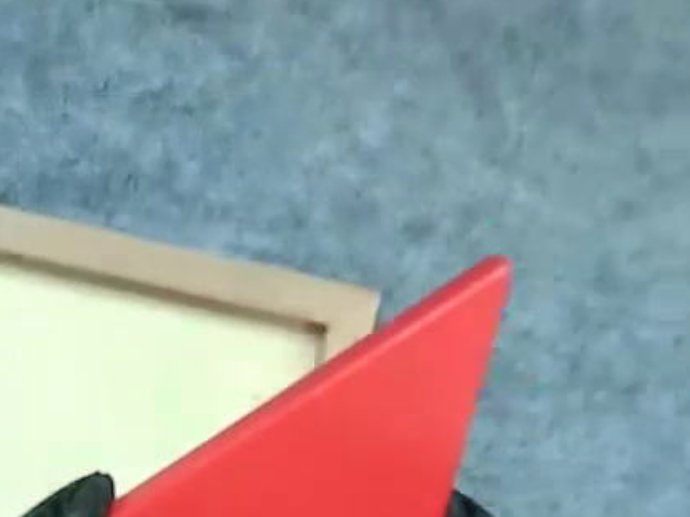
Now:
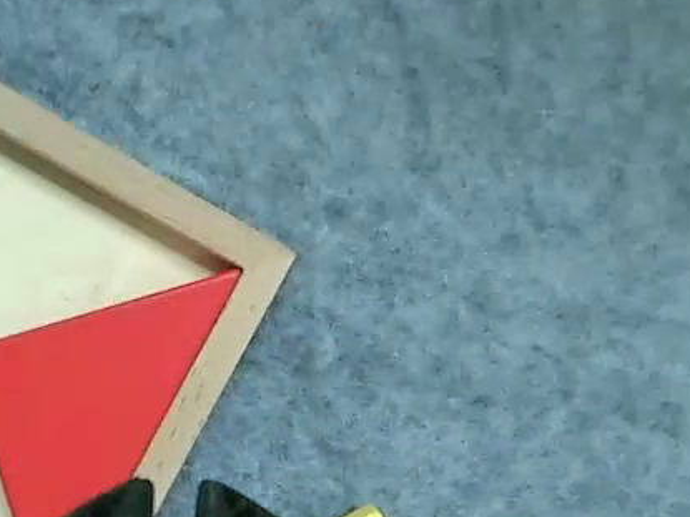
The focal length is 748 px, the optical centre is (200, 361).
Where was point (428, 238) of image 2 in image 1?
[529, 230]
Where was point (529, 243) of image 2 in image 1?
[651, 203]
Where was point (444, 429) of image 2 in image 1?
[596, 426]
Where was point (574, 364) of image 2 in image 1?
out of view
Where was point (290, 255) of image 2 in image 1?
[375, 296]
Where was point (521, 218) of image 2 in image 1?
[634, 178]
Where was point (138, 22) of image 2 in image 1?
[151, 99]
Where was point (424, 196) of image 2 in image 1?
[513, 187]
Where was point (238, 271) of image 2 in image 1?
[327, 334]
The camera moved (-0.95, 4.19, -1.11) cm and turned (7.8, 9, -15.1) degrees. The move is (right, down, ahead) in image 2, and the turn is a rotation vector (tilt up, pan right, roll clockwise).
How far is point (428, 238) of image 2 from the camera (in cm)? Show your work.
In image 1: (529, 230)
Lens distortion: small
Without the rotation = (529, 230) rotated by (-7.8, -9, 15.1) degrees = (404, 406)
Parallax in y = 406 − 238 = 168 px
Pixels from centre = 406 − 361 = 45 px
Depth = (focal length × move down − pixels from centre × move ahead) ÷ parallax = (748 × 4.19 − 45 × (-1.11)) ÷ 168 = (3134.12 − (-49.95)) ÷ 168 = 3184.07 ÷ 168 = 19.0 cm
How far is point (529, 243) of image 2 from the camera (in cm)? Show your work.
In image 1: (651, 203)
Lens distortion: small
Without the rotation = (651, 203) rotated by (-7.8, -9, 15.1) degrees = (511, 411)
Parallax in y = 411 − 243 = 168 px
Pixels from centre = 411 − 361 = 50 px
Depth = (focal length × move down − pixels from centre × move ahead) ÷ parallax = (748 × 4.19 − 50 × (-1.11)) ÷ 168 = (3134.12 − (-55.5)) ÷ 168 = 3189.62 ÷ 168 = 19.0 cm
